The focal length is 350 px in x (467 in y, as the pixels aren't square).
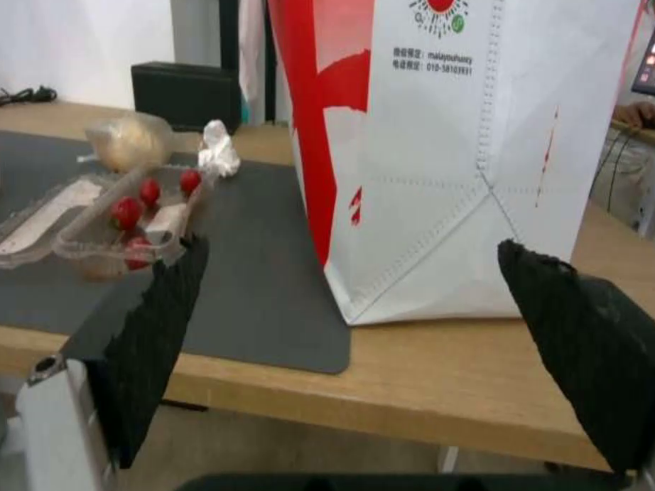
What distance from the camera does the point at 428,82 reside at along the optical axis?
25.0cm

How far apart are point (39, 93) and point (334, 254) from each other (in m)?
0.962

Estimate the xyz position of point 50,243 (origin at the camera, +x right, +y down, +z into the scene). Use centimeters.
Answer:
(-27.3, -0.2, 33.6)

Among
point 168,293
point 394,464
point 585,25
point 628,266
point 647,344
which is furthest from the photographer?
point 394,464

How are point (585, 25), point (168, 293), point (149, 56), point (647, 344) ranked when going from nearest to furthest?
point (647, 344), point (168, 293), point (585, 25), point (149, 56)

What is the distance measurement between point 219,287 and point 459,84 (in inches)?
9.66

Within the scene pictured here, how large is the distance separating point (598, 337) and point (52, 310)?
1.191 ft

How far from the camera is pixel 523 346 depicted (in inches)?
11.39

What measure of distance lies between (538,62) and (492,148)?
0.054 meters

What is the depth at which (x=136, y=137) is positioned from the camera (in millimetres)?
505

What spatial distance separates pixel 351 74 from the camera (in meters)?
0.253

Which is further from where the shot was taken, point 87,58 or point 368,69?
point 87,58

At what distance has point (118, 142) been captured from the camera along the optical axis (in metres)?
0.495

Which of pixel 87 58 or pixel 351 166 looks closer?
pixel 351 166

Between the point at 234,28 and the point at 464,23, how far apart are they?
33.19 inches

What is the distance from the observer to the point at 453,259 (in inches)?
11.18

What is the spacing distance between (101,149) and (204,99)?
9.87 inches

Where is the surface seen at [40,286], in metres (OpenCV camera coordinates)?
(-0.260, 0.028, 0.309)

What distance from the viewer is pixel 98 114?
80.4cm

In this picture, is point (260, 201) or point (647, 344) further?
point (260, 201)

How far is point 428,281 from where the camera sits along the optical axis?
288mm

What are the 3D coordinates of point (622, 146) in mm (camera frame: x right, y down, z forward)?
(1105, -277, 1300)

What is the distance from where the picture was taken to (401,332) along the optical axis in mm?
299
